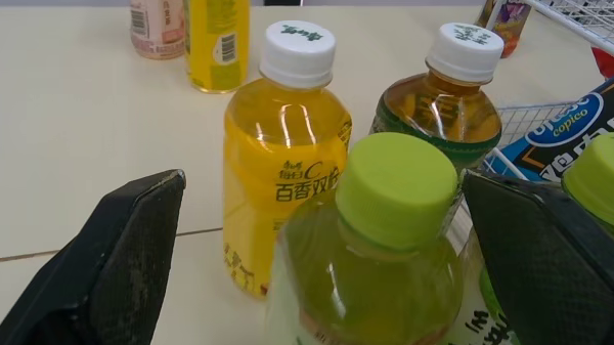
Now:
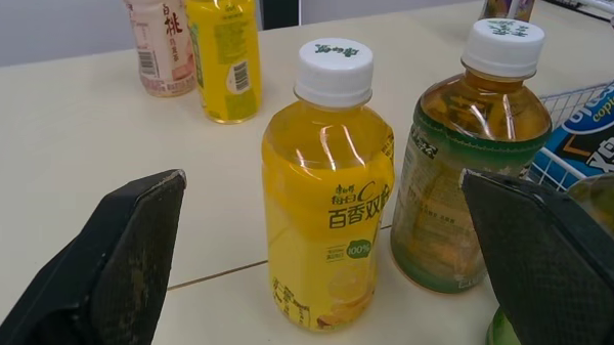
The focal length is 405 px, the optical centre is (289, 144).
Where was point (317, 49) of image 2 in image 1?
[284, 30]
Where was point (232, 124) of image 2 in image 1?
[215, 94]
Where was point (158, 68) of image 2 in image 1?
[148, 29]
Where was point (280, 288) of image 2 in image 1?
[230, 253]
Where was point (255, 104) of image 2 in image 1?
[239, 77]
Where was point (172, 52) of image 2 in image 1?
[164, 15]
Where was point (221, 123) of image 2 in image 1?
[205, 92]
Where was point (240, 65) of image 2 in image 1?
[229, 36]
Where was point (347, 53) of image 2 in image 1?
[311, 37]
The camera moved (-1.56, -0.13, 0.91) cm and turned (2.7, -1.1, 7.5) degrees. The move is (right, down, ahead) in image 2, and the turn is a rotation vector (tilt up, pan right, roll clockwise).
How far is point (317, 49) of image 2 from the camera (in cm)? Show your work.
Same point in image 1: (284, 30)
Lens distortion: small
Corrected for the turn = (284, 30) rotated by (-2.7, 1.1, -7.5) degrees = (278, 51)
Shift in x = 278 − 317 = -39 px
Pixels from centre = 278 − 289 = -11 px
Depth = (focal length × move right − pixels from centre × move ahead) / shift = (405 × (-1.56) − (-11) × 0.91) / (-39) = (-631.8 − (-10.01)) / (-39) = -621.79 / (-39) = 15.9 cm
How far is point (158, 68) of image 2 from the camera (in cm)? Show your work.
Same point in image 1: (148, 29)
Lens distortion: small
Corrected for the turn = (148, 29) rotated by (-2.7, 1.1, -7.5) degrees = (146, 68)
Shift in x = 146 − 158 = -12 px
Pixels from centre = 146 − 289 = -143 px
Depth = (focal length × move right − pixels from centre × move ahead) / shift = (405 × (-1.56) − (-143) × 0.91) / (-12) = (-631.8 − (-130.13)) / (-12) = -501.67 / (-12) = 41.8 cm
